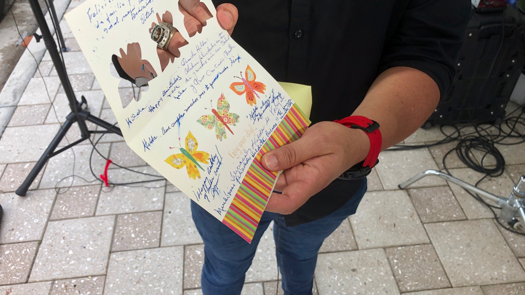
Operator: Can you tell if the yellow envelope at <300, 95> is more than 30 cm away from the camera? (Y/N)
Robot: Y.
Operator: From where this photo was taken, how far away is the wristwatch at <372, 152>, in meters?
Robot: 0.492 m.
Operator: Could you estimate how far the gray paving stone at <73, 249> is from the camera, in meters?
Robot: 1.039 m.
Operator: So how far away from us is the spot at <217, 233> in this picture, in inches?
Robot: 24.3 in.
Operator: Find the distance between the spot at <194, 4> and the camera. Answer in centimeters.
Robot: 39.6 cm.
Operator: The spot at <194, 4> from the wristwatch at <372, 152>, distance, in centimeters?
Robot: 26.5 cm.
